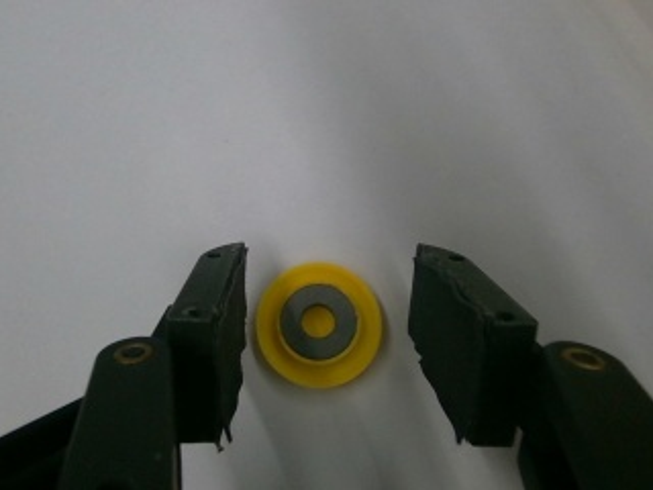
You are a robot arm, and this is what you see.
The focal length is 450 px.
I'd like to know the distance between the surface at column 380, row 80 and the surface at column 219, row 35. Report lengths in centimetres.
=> 5.3
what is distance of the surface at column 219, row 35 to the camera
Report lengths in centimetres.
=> 13.9
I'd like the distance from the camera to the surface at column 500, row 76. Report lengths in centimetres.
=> 13.9
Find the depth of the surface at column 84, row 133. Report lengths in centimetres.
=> 12.5
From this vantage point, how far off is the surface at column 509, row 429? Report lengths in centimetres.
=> 7.0
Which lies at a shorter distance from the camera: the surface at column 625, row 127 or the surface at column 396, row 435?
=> surface at column 396, row 435
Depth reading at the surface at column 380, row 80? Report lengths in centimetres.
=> 13.6
